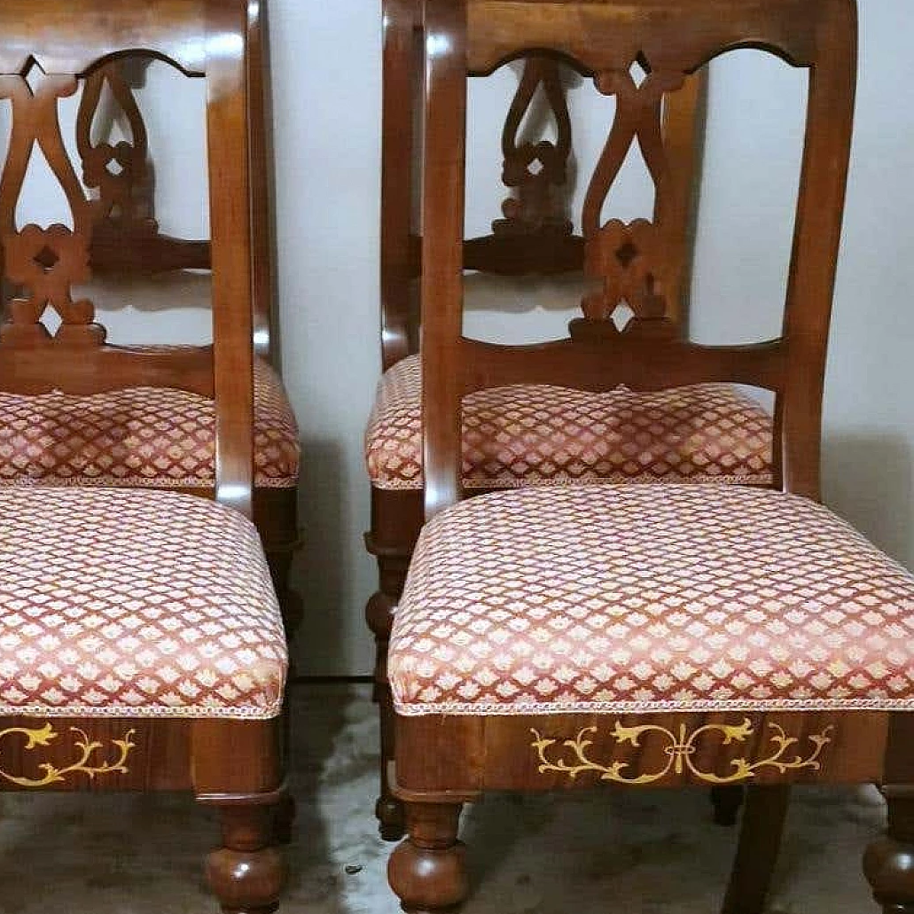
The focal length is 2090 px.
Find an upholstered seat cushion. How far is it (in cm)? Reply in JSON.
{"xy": [574, 434], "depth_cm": 218.8}
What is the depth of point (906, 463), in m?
2.697
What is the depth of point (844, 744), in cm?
175.4
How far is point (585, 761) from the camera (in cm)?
176.0
